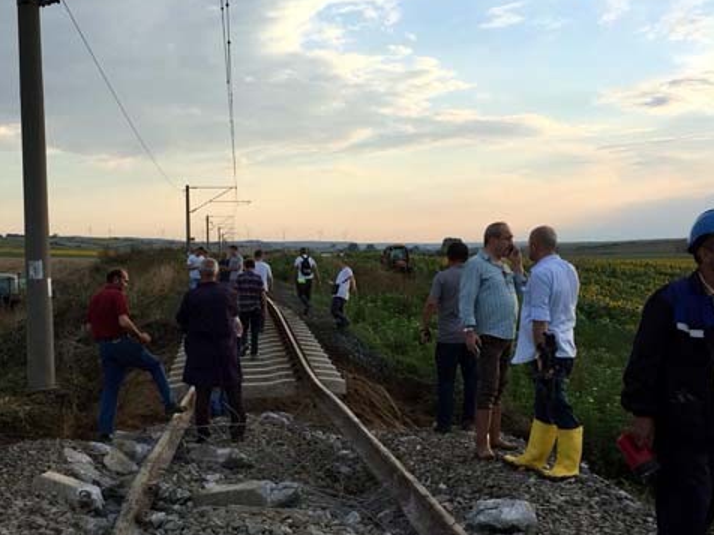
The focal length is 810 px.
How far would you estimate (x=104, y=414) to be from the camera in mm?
7864

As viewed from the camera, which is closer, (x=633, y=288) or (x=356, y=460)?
(x=356, y=460)

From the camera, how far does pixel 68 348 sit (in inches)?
574

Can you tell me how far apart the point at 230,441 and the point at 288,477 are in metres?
1.31

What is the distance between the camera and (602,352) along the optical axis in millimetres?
17700

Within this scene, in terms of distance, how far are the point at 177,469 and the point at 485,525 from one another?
2.63 metres

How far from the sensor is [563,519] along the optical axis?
17.0 ft

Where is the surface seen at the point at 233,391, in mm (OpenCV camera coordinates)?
(-1207, 1215, 7865)

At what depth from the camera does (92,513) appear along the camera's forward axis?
5.22 meters

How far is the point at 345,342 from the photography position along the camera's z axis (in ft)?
51.6

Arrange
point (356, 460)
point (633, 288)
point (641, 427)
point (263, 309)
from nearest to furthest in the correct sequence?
1. point (641, 427)
2. point (356, 460)
3. point (263, 309)
4. point (633, 288)

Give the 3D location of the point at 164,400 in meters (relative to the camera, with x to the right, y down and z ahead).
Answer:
(-2.02, 1.40, 8.42)

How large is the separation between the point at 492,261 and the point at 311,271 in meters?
12.6

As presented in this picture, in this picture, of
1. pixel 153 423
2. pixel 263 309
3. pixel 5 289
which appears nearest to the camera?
pixel 153 423

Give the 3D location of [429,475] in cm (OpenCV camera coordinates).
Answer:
(57, 164, 642)

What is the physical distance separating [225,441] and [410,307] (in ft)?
57.7

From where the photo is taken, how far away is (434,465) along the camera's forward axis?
22.0 ft

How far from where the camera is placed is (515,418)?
34.3 ft

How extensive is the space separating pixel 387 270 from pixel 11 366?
25.0 metres

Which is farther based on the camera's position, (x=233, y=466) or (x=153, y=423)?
(x=153, y=423)

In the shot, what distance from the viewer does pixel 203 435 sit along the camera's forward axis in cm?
773

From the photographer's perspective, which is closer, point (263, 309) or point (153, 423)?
point (153, 423)

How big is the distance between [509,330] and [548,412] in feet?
3.01
